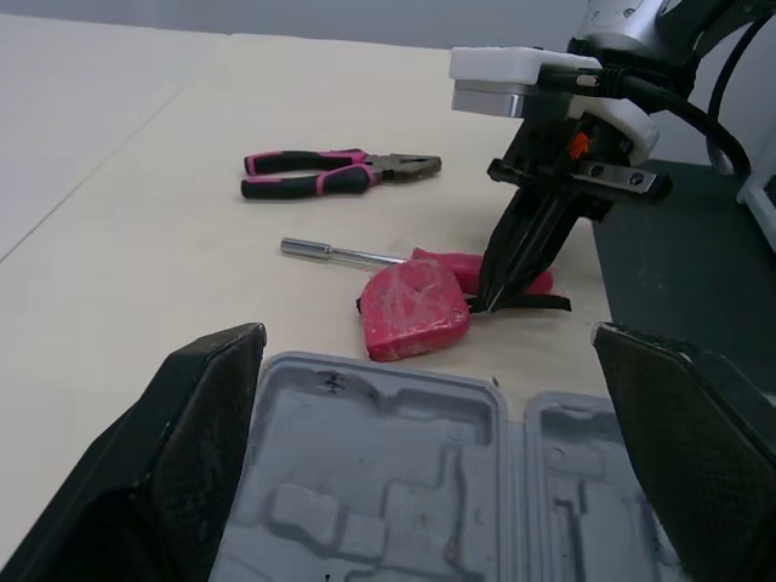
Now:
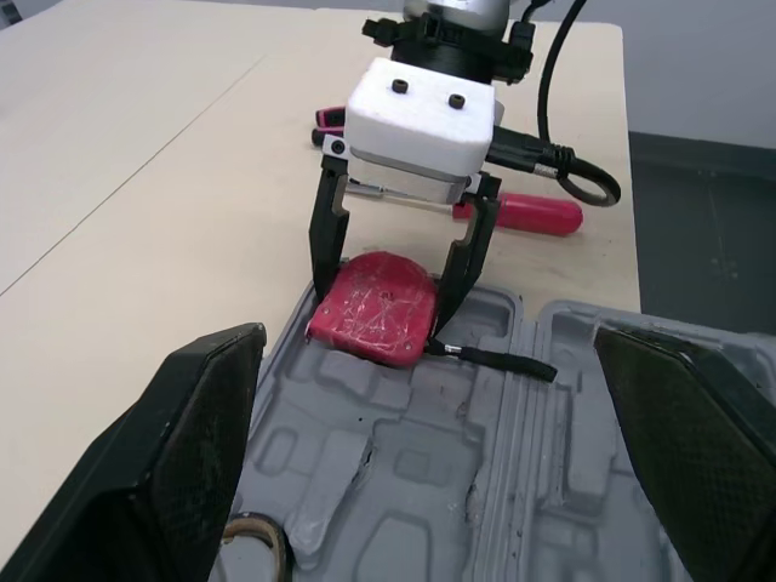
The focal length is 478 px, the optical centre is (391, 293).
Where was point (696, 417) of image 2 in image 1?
on the gripper
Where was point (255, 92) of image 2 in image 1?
[173, 133]
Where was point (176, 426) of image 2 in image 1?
on the gripper
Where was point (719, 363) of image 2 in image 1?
on the gripper
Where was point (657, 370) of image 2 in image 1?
on the gripper
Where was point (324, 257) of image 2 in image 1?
moved
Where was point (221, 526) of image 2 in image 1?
on the gripper
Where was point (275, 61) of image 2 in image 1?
[195, 95]
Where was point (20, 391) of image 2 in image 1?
out of view
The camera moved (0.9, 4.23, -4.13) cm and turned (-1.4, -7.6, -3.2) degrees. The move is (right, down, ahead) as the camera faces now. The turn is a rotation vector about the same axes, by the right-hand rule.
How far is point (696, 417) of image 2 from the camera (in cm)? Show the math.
Same point in image 1: it moves with the camera, so can't triangulate
Depth by eye ≈ 6.8 cm
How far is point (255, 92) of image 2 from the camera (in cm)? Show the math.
Same point in image 1: (173, 133)
Lens distortion: small
Corrected for the turn = (173, 133) rotated by (1.4, 7.6, 3.2) degrees = (253, 118)
Disparity in y = 118 - 92 = 26 px
Pixels from centre = 118 - 293 = -175 px
Depth = (focal length * move down - pixels from centre * move ahead) / disparity = (478 * 4.23 - (-175) * (-4.13)) / 26 = (2021.94 - 722.75) / 26 = 1299.19 / 26 = 50.0 cm
